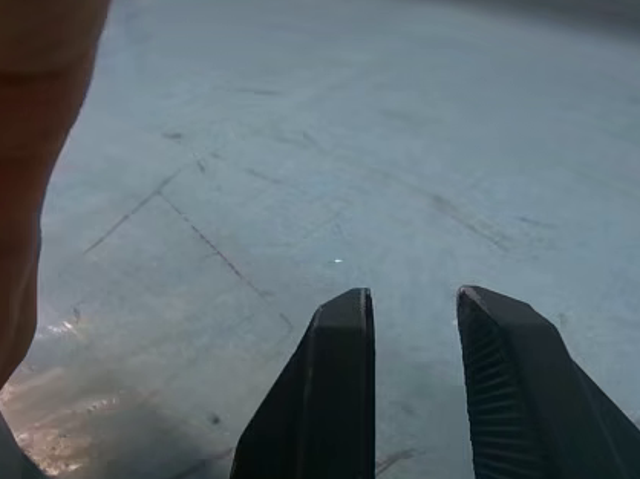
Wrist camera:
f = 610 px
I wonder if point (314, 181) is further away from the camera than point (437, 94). No
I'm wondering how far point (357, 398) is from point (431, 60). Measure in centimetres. About 34.9 cm.
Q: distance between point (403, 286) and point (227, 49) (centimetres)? That's roughly 26.8 cm.
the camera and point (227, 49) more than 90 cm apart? No
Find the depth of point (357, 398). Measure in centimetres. 7.0 cm.
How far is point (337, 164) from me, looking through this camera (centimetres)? Approximately 29.1 cm.
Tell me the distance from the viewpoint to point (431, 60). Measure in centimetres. Maybe 38.5 cm.
